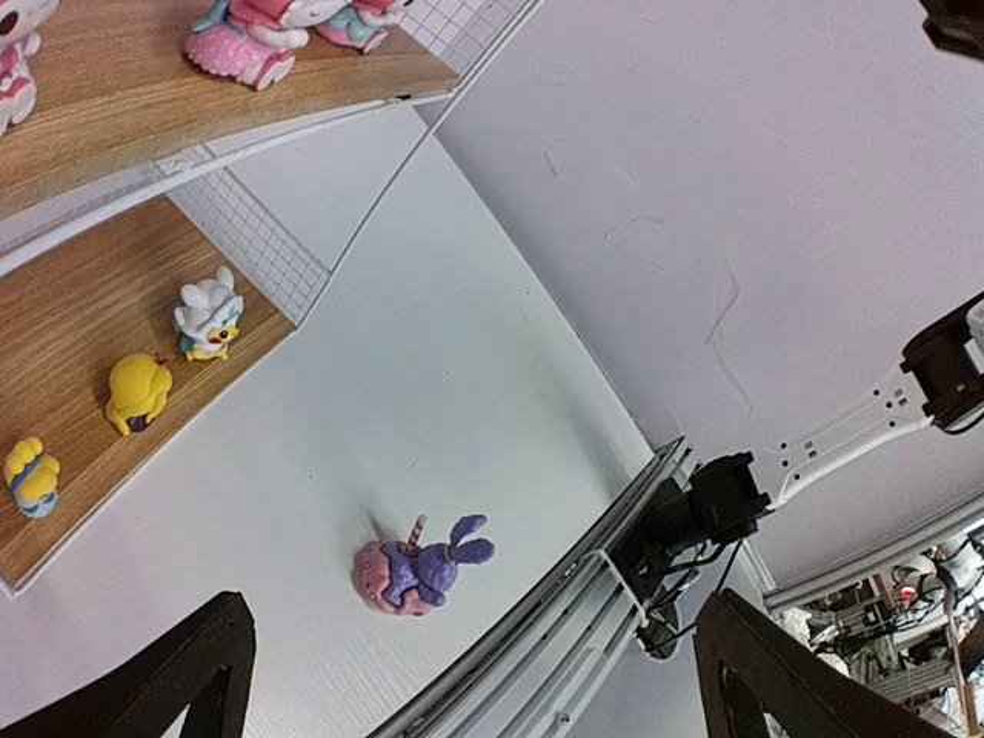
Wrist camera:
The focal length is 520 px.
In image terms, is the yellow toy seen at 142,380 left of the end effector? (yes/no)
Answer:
Yes.
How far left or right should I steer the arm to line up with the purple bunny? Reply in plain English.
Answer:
It's 3.0 cm left.
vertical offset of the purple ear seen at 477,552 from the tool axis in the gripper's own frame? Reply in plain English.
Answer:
The up/down move of the end effector in its own frame that lines it up with the purple ear seen at 477,552 is 15.6 cm down.
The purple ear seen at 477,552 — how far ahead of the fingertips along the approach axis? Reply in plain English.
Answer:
17.2 cm forward.
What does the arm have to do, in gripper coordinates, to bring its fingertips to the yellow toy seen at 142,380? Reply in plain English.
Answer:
Shift 18.7 cm left, 2.9 cm down and 16.0 cm forward.
